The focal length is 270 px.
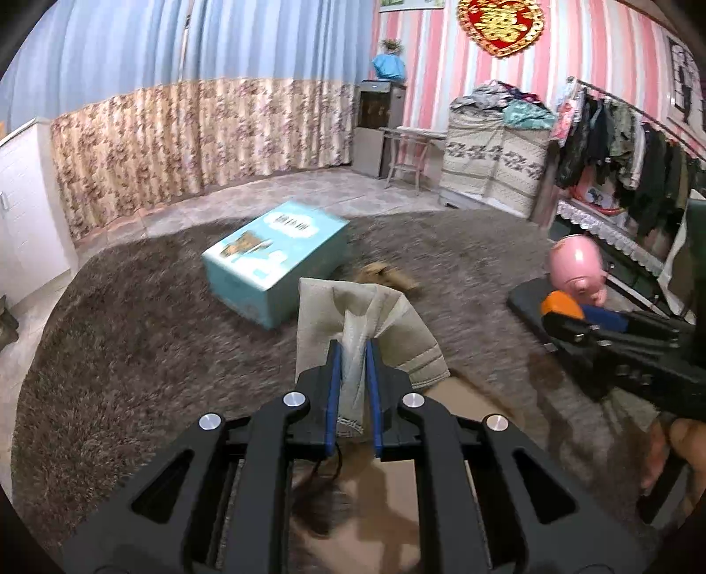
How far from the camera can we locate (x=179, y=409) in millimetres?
130

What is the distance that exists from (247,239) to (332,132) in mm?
2660

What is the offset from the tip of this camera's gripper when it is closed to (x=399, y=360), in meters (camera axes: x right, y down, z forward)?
(0.025, 0.006, 0.006)

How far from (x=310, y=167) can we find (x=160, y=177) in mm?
1455

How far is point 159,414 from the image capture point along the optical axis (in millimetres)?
123

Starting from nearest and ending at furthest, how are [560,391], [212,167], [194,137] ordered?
[560,391], [194,137], [212,167]

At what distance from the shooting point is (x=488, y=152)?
1.599m

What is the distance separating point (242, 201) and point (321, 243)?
1.826 metres

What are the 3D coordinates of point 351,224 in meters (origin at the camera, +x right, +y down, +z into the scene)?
(-0.002, -0.068, 0.324)

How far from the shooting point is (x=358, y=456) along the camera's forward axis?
0.128 m

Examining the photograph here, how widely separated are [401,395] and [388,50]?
301.2cm

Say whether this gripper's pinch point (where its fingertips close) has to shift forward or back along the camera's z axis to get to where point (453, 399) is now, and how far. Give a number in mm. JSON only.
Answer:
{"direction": "forward", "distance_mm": 31}

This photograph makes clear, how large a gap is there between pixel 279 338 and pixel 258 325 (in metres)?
0.021

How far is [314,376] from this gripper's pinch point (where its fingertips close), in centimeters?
4.1

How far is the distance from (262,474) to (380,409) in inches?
1.53

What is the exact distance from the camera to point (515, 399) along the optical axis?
0.524 feet

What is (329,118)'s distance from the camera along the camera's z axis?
7.601 ft

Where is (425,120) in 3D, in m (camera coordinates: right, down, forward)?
(0.704, -1.552, 2.244)

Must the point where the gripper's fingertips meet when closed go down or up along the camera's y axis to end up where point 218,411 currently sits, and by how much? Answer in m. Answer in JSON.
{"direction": "down", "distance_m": 0.044}

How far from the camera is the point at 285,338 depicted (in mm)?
191

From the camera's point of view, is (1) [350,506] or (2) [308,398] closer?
(2) [308,398]

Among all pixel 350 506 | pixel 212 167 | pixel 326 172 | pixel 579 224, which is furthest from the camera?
pixel 326 172

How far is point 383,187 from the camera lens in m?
2.285

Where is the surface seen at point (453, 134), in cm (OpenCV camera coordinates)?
(75.4, -110.3, 173.1)

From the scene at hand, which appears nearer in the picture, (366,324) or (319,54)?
(366,324)

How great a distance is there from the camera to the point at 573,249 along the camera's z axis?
240 mm

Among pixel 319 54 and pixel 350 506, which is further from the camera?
pixel 319 54
